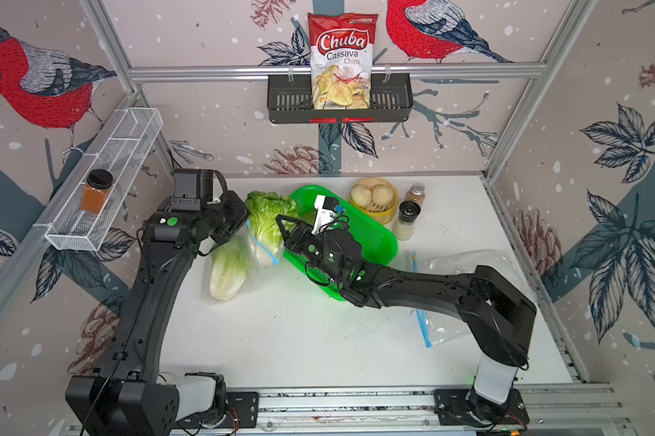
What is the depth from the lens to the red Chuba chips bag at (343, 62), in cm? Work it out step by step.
Edge pixels: (343, 14), (343, 110)
Physical size ≈ 24.5 cm
Apparent size = 110 − 14 = 96 px
Focal length ≈ 330 px
Depth = focal length × physical size / apparent size = 330 × 24.5 / 96 = 84.2 cm
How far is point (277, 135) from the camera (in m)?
1.163
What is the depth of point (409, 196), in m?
1.058
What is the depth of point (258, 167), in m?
1.261
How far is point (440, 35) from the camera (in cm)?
91.3
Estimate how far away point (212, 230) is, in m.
0.608
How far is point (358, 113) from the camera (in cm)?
90.8
